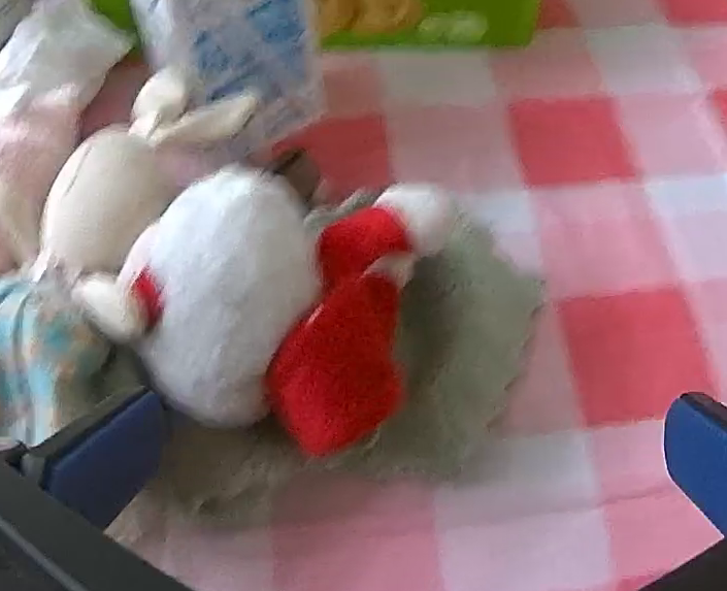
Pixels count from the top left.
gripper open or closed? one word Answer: open
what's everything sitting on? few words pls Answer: red and white checkered tablecloth
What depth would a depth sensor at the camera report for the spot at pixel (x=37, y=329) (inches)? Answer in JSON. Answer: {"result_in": 8.8}
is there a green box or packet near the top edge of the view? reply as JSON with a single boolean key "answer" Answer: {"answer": true}
